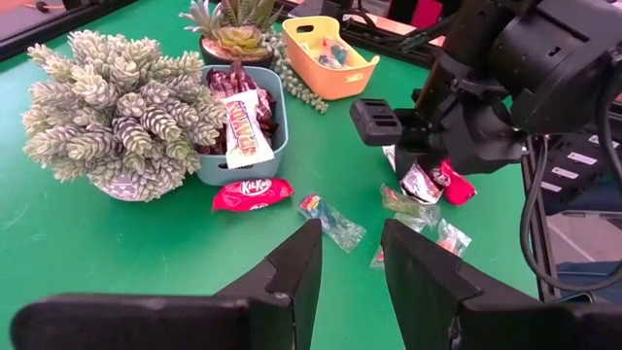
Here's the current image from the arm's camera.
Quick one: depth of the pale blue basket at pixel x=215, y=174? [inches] The pale blue basket at pixel x=215, y=174 lies at roughly 12.4 in from the camera.
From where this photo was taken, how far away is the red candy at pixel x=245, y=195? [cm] In camera coordinates, the red candy at pixel x=245, y=195 has a depth of 31.1 cm.
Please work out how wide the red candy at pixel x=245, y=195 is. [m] The physical width of the red candy at pixel x=245, y=195 comes out to 0.031 m.
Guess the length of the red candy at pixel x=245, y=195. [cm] From one end to the other, the red candy at pixel x=245, y=195 is roughly 8.1 cm.
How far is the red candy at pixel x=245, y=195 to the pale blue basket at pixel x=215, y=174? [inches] The vector from the red candy at pixel x=245, y=195 to the pale blue basket at pixel x=215, y=174 has a length of 1.5 in.
